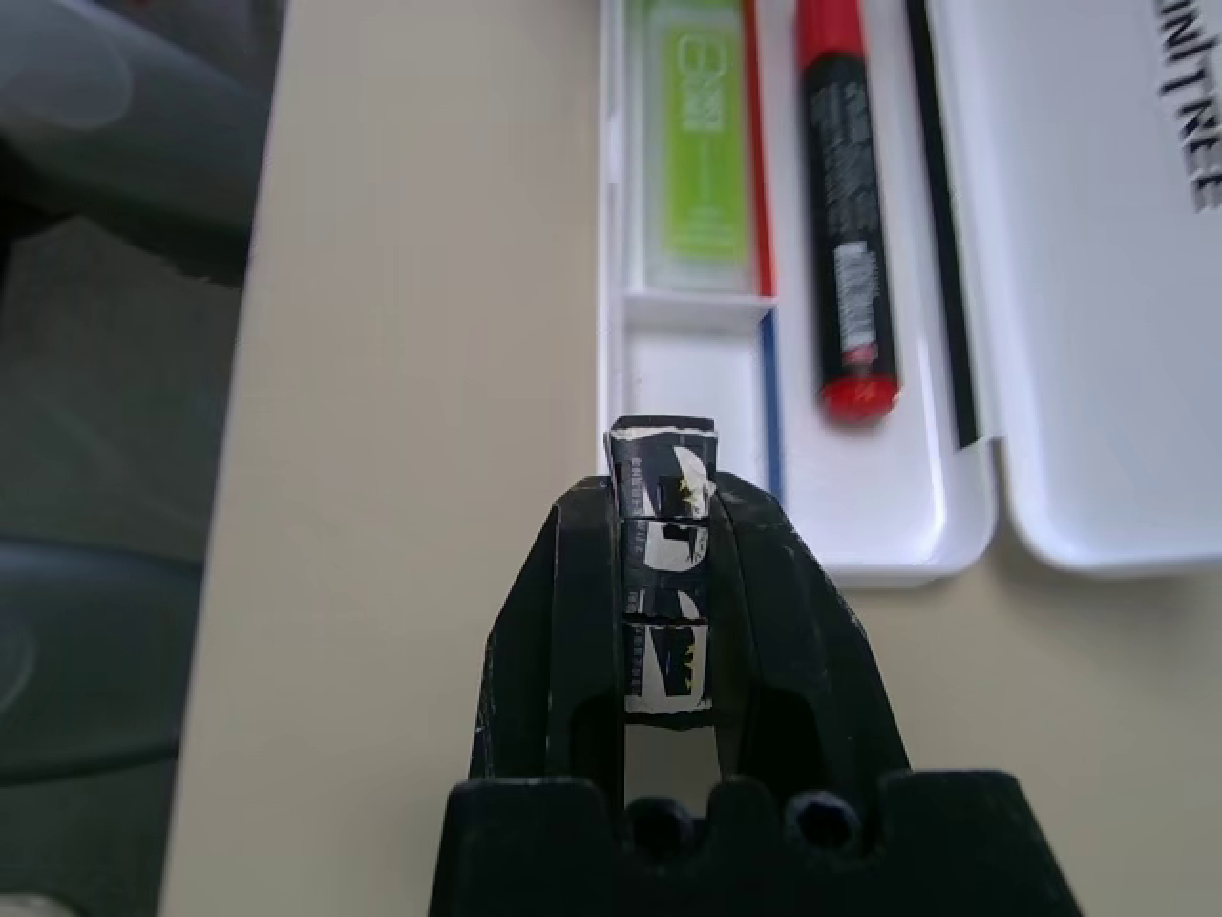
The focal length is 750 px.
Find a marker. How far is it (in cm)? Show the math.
Position in the image: (860, 377)
Edge pixels: (809, 212), (878, 208)
Size in pixels = √((878 - 809)² + (212 - 208)²) = 69 px
Actual size ≈ 1.6 cm
Depth = focal length · actual size / size in pixels = 750 · 1.6 / 69 = 17.4 cm
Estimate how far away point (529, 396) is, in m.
0.172
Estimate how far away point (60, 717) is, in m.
0.277
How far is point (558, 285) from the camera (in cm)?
17.9
